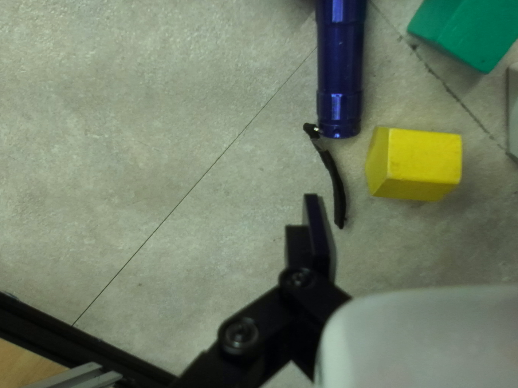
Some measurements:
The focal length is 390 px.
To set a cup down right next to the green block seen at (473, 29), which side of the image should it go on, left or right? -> right
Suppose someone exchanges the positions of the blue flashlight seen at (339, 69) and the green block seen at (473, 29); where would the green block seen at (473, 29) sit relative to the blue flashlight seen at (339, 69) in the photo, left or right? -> left
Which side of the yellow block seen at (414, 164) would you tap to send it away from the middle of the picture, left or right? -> left
